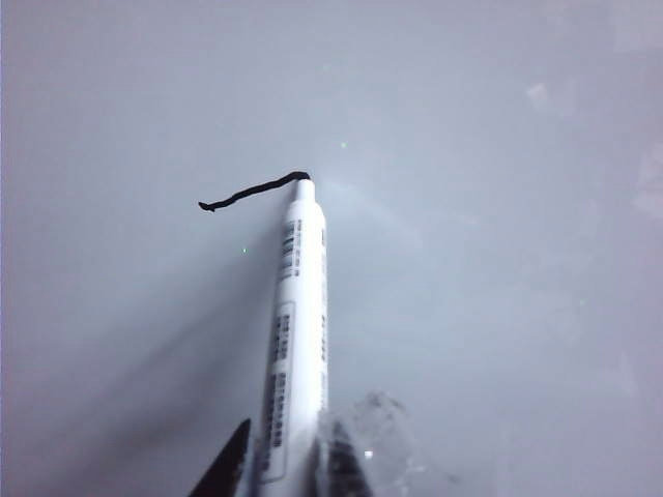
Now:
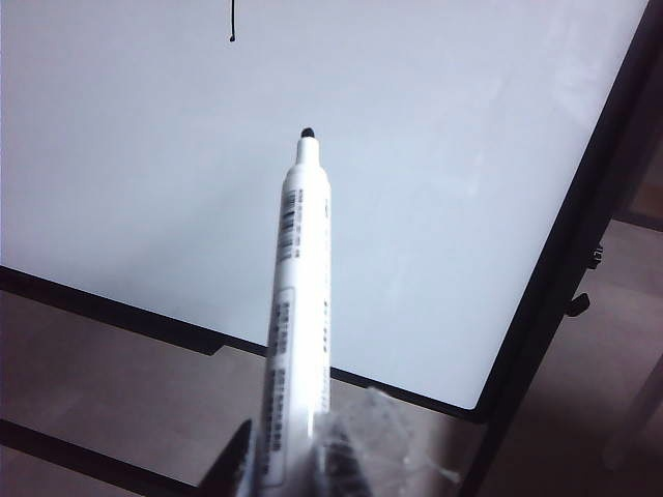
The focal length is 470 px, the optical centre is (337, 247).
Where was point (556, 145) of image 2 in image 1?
out of view
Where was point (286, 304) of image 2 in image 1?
moved
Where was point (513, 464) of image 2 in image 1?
out of view
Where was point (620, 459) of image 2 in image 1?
out of view
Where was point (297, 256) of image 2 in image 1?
moved
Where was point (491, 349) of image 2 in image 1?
out of view
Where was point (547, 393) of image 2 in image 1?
out of view
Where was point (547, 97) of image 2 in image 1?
out of view
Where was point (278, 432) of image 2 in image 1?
on the gripper
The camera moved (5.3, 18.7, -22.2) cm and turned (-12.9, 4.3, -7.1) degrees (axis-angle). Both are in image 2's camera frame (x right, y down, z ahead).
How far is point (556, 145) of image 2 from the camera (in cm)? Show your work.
Match in image 1: out of view, so can't triangulate
Depth by eye ≈ 39.4 cm
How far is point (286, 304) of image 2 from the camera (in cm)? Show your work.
Match in image 1: it moved, so can't triangulate
Depth by eye ≈ 10.7 cm
